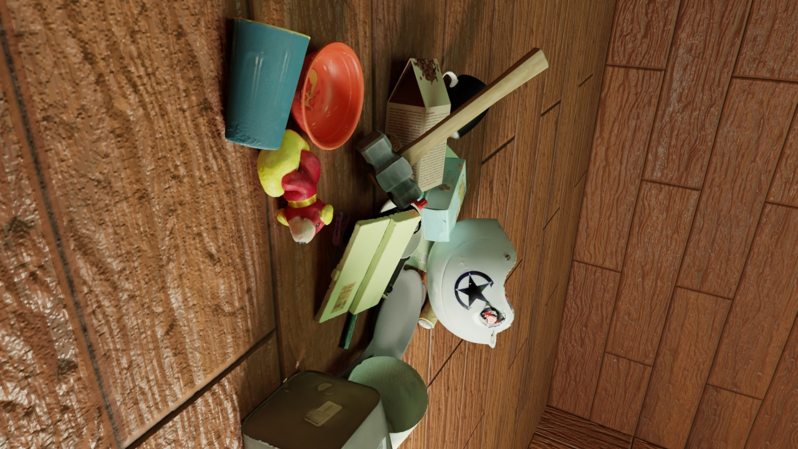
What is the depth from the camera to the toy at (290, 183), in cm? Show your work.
Edge pixels: (284, 130), (328, 224)
True size across the line of sight ≈ 12.7 cm
Apparent size = sqrt((328 - 284)^2 + (224 - 130)^2) = 104 px
Focal length ≈ 570 px
Distance = focal length * true size / apparent size = 570 * 12.7 / 104 = 69.6 cm
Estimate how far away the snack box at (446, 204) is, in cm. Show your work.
Edge pixels: (455, 157), (433, 241)
True size across the line of sight ≈ 16.4 cm
Apparent size = sqrt((455 - 433)^2 + (241 - 157)^2) = 87 px
Distance = focal length * true size / apparent size = 570 * 16.4 / 87 = 107.4 cm
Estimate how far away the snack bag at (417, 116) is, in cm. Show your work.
Edge pixels: (431, 58), (422, 191)
True size across the line of sight ≈ 21.7 cm
Apparent size = sqrt((431 - 422)^2 + (191 - 58)^2) = 133 px
Distance = focal length * true size / apparent size = 570 * 21.7 / 133 = 93.0 cm
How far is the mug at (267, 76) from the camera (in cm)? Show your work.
Edge pixels: (272, 25), (242, 146)
True size across the line of sight ≈ 12.9 cm
Apparent size = sqrt((272 - 242)^2 + (146 - 25)^2) = 125 px
Distance = focal length * true size / apparent size = 570 * 12.9 / 125 = 58.8 cm
